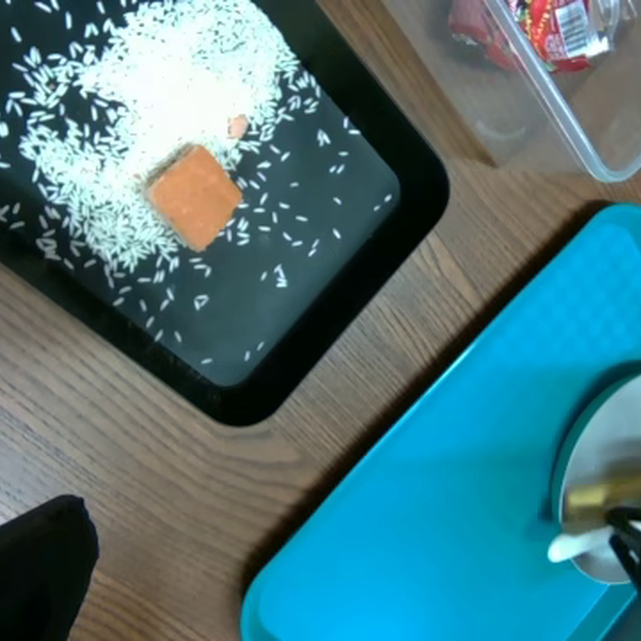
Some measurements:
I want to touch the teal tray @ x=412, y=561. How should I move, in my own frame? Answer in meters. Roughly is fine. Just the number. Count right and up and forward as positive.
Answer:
[0.03, -0.26, 0.22]
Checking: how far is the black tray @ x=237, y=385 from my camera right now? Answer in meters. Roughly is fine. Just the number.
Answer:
0.34
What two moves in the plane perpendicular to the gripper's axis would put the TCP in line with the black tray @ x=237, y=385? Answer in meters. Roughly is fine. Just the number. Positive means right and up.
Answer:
[-0.08, -0.11]
